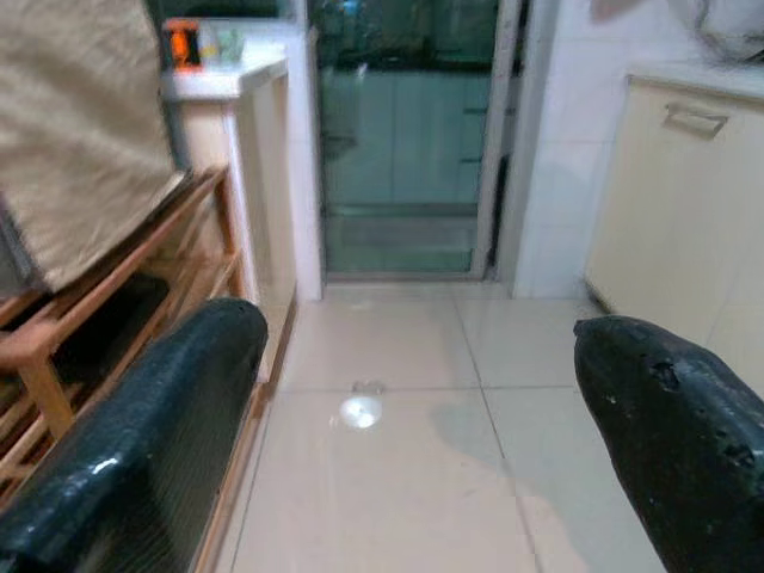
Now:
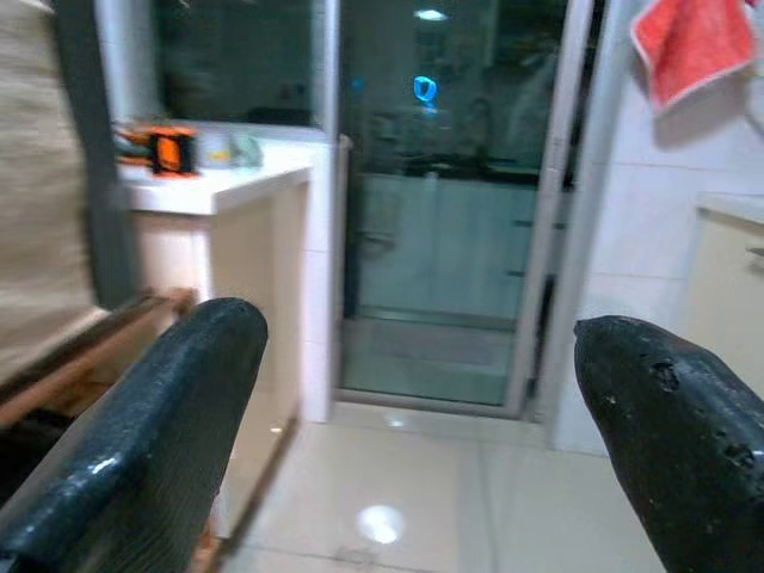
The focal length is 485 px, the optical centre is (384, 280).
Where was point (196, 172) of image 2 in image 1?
[202, 65]
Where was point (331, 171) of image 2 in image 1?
[305, 62]
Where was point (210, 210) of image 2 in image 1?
[238, 93]
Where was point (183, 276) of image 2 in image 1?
[216, 157]
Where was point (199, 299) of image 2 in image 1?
[234, 176]
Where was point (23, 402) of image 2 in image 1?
[154, 246]
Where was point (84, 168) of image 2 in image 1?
[156, 51]
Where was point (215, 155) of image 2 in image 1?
[207, 50]
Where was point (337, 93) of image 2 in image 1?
out of view
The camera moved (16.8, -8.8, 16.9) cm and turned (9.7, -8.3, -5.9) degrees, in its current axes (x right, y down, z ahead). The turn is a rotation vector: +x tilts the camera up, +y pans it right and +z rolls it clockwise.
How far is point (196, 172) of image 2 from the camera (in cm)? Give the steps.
Same point in image 1: (202, 65)
Lens distortion: small
Corrected for the turn = (202, 65) rotated by (-9.7, 8.3, 5.9) degrees = (303, 151)
Shift in x = 303 - 196 = 107 px
Pixels from centre = 303 - 384 = -81 px
Depth = (focal length · move right - pixels from centre · move ahead) / shift = (485 · 16.8 - (-81) · 16.9) / 107 = (8148 - (-1368.9)) / 107 = 9516.9 / 107 = 88.9 cm
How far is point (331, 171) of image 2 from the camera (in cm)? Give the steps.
Same point in image 1: (305, 62)
Lens distortion: small
Corrected for the turn = (305, 62) rotated by (-9.7, 8.3, 5.9) degrees = (396, 153)
Shift in x = 396 - 331 = 65 px
Pixels from centre = 396 - 384 = 12 px
Depth = (focal length · move right - pixels from centre · move ahead) / shift = (485 · 16.8 - 12 · 16.9) / 65 = (8148 - 202.8) / 65 = 7945.2 / 65 = 122.2 cm
